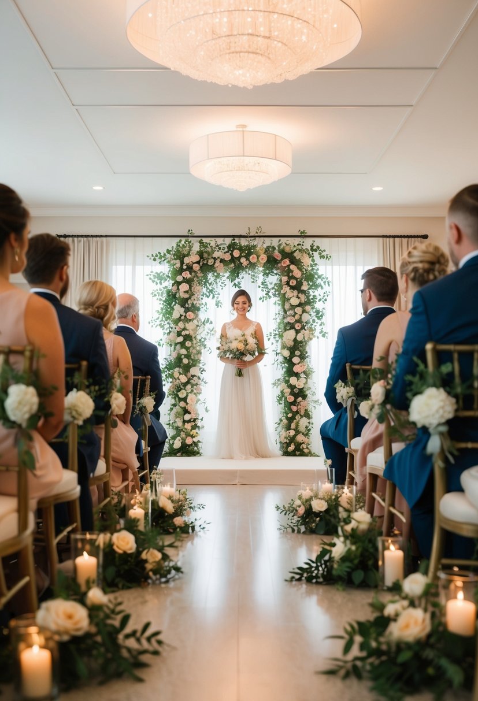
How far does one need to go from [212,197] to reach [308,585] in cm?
638

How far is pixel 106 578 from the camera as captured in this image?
2.97 m

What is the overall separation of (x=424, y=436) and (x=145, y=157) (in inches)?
210

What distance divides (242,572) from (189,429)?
5309mm

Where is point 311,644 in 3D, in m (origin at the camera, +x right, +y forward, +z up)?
(0.28, 2.51, -1.12)

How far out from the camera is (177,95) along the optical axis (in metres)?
5.42

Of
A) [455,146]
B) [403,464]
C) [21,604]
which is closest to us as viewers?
[21,604]

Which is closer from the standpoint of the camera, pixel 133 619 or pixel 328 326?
pixel 133 619

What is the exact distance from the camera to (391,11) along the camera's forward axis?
13.6ft

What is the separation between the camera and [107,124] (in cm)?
613

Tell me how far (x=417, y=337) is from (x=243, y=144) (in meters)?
3.70

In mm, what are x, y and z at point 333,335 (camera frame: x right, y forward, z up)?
(1352, 9422, 216)

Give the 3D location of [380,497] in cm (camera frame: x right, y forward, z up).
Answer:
(85, 394, -88)

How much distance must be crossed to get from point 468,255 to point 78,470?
2219mm

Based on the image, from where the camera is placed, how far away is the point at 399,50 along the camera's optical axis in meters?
4.68

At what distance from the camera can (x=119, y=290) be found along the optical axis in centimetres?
951

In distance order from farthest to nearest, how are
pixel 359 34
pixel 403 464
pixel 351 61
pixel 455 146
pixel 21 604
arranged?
pixel 455 146
pixel 351 61
pixel 359 34
pixel 403 464
pixel 21 604

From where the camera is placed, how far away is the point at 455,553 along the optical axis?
2775 millimetres

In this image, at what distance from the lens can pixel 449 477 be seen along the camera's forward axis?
8.35 feet

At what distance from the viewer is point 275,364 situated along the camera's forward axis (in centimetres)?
927

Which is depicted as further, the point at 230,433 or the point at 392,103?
the point at 230,433

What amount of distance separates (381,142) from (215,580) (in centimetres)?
483

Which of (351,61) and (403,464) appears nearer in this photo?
(403,464)
